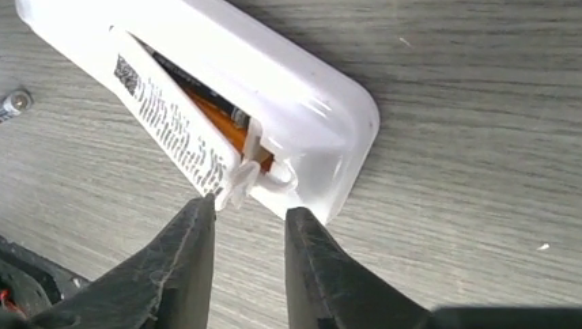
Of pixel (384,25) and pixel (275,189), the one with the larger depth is pixel (275,189).
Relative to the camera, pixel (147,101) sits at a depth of 16.1 cm.
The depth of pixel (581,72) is 11.7 cm.
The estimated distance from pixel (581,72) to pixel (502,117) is 2.0 cm.
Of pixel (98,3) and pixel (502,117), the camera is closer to pixel (502,117).
